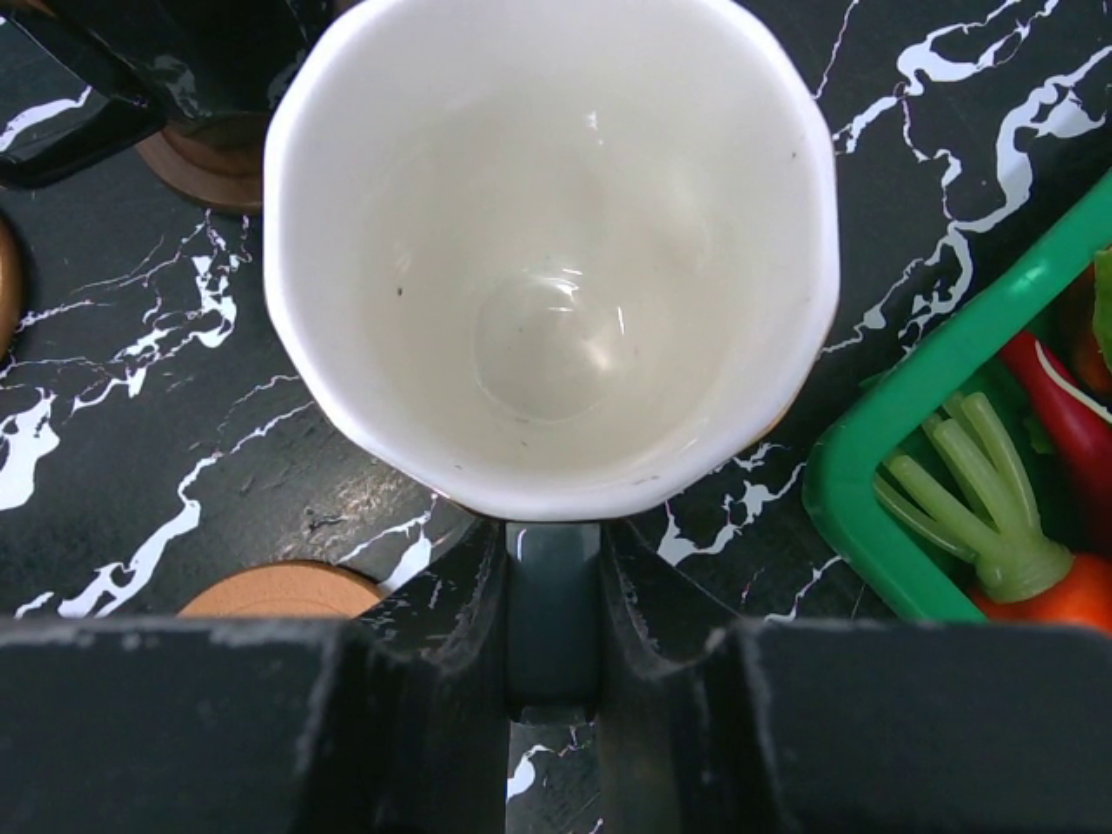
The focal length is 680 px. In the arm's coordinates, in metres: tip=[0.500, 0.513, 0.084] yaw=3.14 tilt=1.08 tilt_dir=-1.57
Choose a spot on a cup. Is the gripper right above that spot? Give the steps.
Cup: pixel (549, 216)
Going straight down, the gripper lands at: (554, 513)
Gap right in the picture ≈ -0.001 m
Gap up in the picture ≈ 0.068 m
Picture right, in the arm's axes = (cos(yaw), sin(yaw)) = (cos(3.14), sin(3.14)) = (-1.000, 0.002)
Picture up, in the arm's axes = (-sin(yaw), cos(yaw)) = (-0.002, -1.000)
Move = gap right × picture right + gap up × picture up = -0.001 × (-1.000, 0.002) + 0.068 × (-0.002, -1.000) = (0.001, -0.068) m
New position = tip + move = (0.500, 0.513) + (0.001, -0.068) = (0.501, 0.445) m
Length of the move = √(0.001² + (-0.068)²) = 0.068 m
Lined up (within 0.02 m)? 0.068 ≥ 0.02, so no
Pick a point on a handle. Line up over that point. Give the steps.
Handle: pixel (129, 117)
Going straight down, the gripper lands at: (554, 513)
Gap right in the picture ≈ -0.111 m
Gap up in the picture ≈ 0.104 m
Picture right, in the arm's axes = (cos(yaw), sin(yaw)) = (cos(3.14), sin(3.14)) = (-1.000, 0.002)
Picture up, in the arm's axes = (-sin(yaw), cos(yaw)) = (-0.002, -1.000)
Move = gap right × picture right + gap up × picture up = -0.111 × (-1.000, 0.002) + 0.104 × (-0.002, -1.000) = (0.111, -0.104) m
New position = tip + move = (0.500, 0.513) + (0.111, -0.104) = (0.611, 0.409) m
Length of the move = √(0.111² + (-0.104)²) = 0.152 m
Lined up before the move (within 0.02 m)? 0.152 ≥ 0.02, so no
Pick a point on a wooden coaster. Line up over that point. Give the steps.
Wooden coaster: pixel (291, 589)
Going straight down, the gripper lands at: (554, 513)
Gap right in the picture ≈ -0.080 m
Gap up in the picture ≈ -0.017 m
Picture right, in the arm's axes = (cos(yaw), sin(yaw)) = (cos(3.14), sin(3.14)) = (-1.000, 0.002)
Picture up, in the arm's axes = (-sin(yaw), cos(yaw)) = (-0.002, -1.000)
Move = gap right × picture right + gap up × picture up = -0.080 × (-1.000, 0.002) + (-0.017) × (-0.002, -1.000) = (0.080, 0.017) m
New position = tip + move = (0.500, 0.513) + (0.080, 0.017) = (0.580, 0.530) m
Length of the move = √(0.080² + 0.017²) = 0.082 m
Lined up before the move (within 0.02 m)? 0.082 ≥ 0.02, so no
